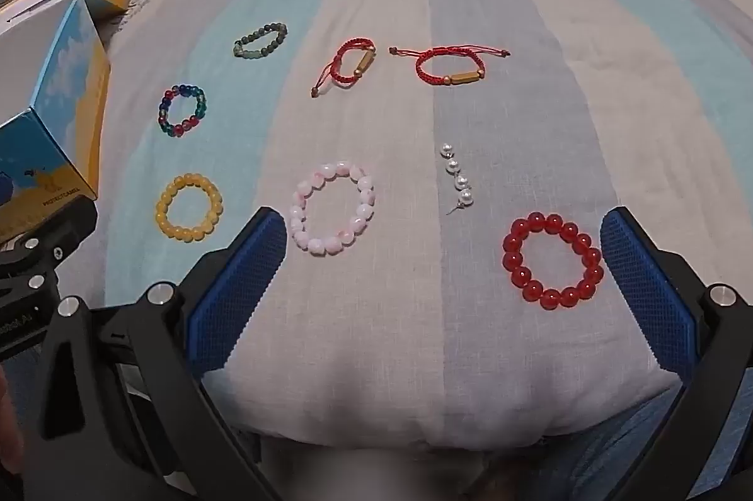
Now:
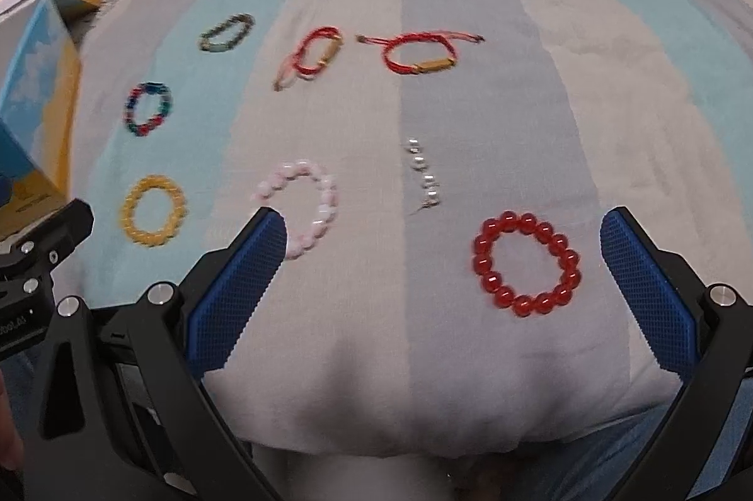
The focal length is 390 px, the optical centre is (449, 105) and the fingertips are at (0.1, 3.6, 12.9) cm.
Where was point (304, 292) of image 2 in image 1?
[342, 286]
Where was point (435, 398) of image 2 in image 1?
[466, 388]
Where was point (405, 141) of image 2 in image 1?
[439, 146]
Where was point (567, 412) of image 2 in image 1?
[592, 399]
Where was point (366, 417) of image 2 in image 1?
[398, 407]
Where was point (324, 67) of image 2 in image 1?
[359, 76]
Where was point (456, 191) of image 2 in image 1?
[487, 194]
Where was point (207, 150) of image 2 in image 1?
[244, 151]
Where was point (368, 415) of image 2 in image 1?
[400, 405]
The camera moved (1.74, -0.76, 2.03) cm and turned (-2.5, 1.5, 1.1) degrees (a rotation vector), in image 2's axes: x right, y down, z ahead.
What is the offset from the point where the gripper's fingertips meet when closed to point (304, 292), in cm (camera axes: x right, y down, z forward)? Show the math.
In image 1: (342, 286)
Lens distortion: too large to triangulate
Estimated depth ≈ 21.3 cm
Right of the camera ≈ -9.1 cm
Down from the camera ≈ 11.8 cm
From the fingertips = (right, down, depth) − fingertips = (-9.1, 11.8, 21.3) − (0.1, 3.6, 12.9) = (-9.2, 8.2, 8.4) cm
Between the fingers? no
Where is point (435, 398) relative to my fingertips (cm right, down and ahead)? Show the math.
In image 1: (466, 388)
Lens distortion: too large to triangulate
Estimated depth ≈ 17.7 cm
Right of the camera ≈ -0.8 cm
Down from the camera ≈ 16.9 cm
From the fingertips = (right, down, depth) − fingertips = (-0.8, 16.9, 17.7) − (0.1, 3.6, 12.9) = (-0.9, 13.3, 4.8) cm
Between the fingers? no
